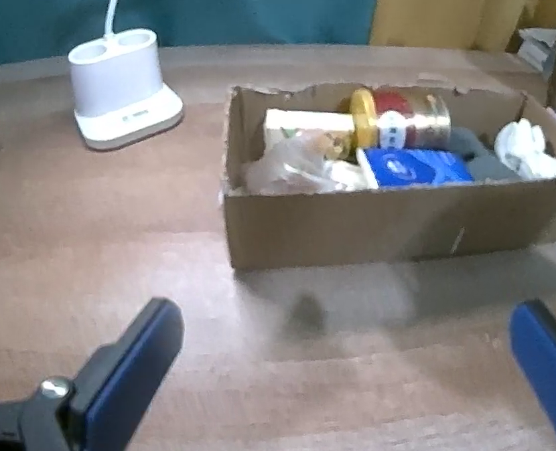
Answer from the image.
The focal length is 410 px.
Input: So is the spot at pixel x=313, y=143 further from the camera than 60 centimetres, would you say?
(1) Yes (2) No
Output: (2)
